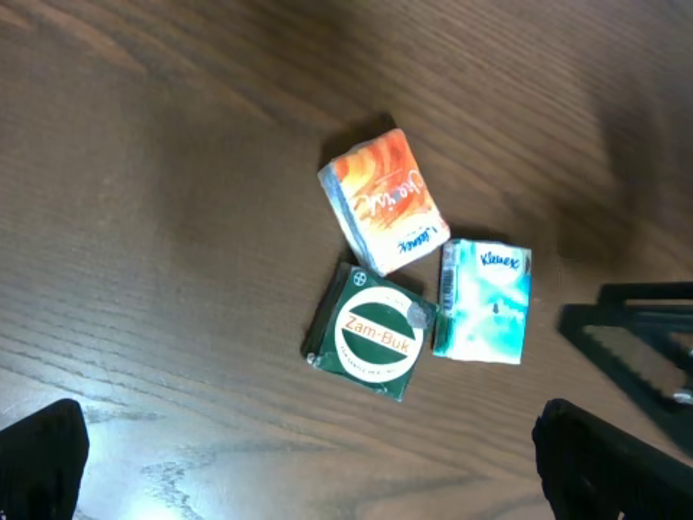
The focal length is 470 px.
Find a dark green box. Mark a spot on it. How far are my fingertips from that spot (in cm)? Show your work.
Where the fingertips would meet: pixel (302, 427), depth ≈ 9.5 cm
Dark green box: pixel (371, 325), depth ≈ 27.3 cm
Ahead = object depth − fingertip depth = 27.3 − 9.5 = 17.8 cm
Right of the fingertips ≈ 3.9 cm
Down from the fingertips ≈ 0.4 cm
Distance = √(ahead² + right² + down²) = √(17.8² + 3.9² + 0.4²) = 18.2 cm
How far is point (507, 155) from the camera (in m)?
0.325
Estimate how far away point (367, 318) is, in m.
0.272
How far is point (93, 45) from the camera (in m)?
0.253
